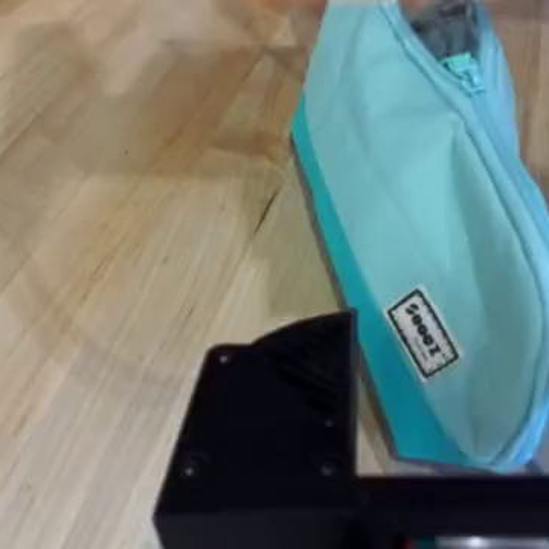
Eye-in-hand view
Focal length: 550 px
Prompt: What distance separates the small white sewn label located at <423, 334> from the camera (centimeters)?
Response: 21.7 cm

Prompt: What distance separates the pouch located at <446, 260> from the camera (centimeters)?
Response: 21.6 cm

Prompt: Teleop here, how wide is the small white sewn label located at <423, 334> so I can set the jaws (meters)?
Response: 0.019 m

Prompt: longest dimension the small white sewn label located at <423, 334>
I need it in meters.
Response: 0.032 m

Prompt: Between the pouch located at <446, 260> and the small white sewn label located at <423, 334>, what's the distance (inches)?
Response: 1.2 in

